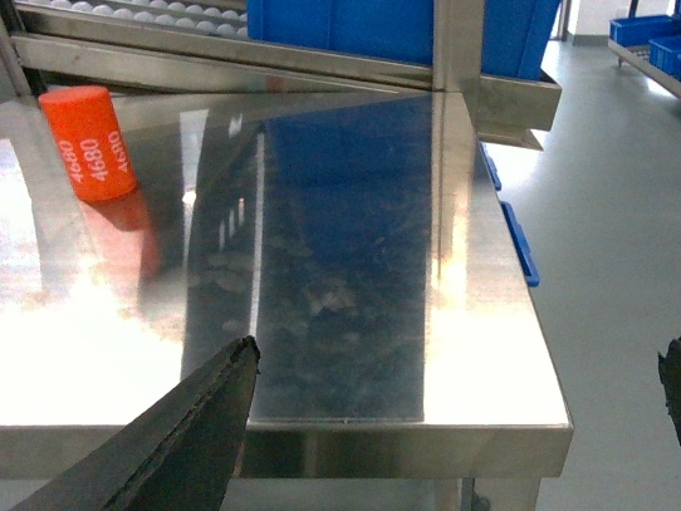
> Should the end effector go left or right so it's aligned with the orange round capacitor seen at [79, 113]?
left
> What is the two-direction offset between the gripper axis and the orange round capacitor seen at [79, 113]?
10.4 inches to the left, 1.4 inches down
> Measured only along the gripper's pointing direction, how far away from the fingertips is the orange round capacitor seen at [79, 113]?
11.4 inches
